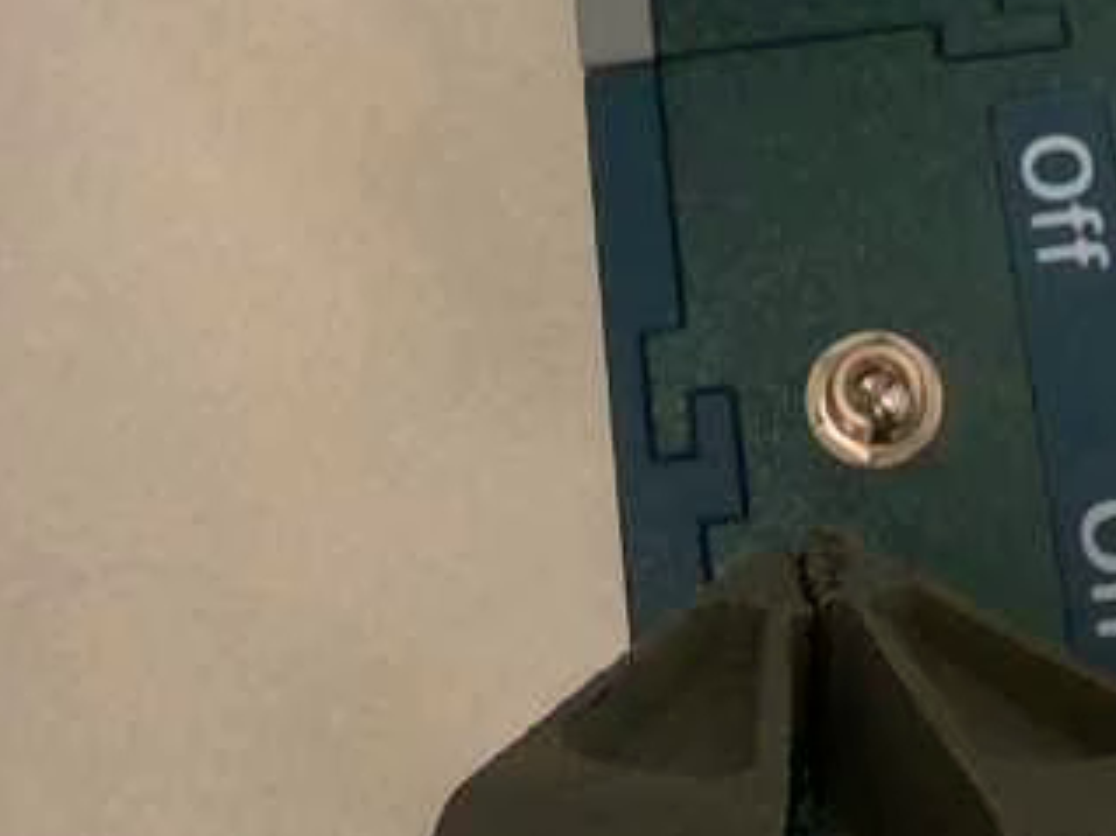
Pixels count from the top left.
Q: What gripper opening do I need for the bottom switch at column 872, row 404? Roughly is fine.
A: 17 mm
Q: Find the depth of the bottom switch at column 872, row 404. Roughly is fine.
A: 186 mm
